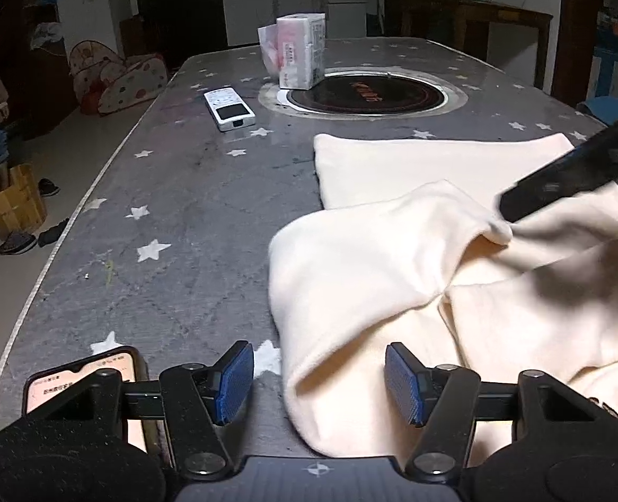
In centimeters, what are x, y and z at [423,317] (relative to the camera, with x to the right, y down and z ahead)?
(5.5, 3.2, 18.3)

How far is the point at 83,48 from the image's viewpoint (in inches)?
123.65

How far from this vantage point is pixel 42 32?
2682 mm

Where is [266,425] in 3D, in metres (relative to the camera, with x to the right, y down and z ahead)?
(-0.019, 0.077, 0.161)

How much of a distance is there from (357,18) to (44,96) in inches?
136.12

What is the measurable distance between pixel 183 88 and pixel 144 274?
0.54m

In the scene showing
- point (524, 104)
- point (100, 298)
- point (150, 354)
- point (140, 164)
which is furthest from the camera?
point (524, 104)

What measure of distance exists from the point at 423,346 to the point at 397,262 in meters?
0.05

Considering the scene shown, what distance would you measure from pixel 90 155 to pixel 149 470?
2.69 m

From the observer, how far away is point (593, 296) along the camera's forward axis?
0.17 m

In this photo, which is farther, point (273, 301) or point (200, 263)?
point (200, 263)

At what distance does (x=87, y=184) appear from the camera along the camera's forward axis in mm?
1889

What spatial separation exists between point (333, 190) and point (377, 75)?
0.44 m

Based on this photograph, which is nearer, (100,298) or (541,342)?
(541,342)

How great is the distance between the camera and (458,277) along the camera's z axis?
210 mm

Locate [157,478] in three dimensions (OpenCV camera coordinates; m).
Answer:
(-0.025, 0.036, 0.053)

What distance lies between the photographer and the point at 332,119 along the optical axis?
17.81 inches

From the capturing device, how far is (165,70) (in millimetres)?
3041

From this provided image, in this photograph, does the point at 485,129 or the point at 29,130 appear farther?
the point at 29,130

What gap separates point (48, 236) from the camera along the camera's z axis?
148.6cm

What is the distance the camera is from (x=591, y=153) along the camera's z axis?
129 mm

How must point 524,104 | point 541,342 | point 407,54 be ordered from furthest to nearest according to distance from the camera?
1. point 407,54
2. point 524,104
3. point 541,342

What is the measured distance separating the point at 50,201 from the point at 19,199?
0.33 metres
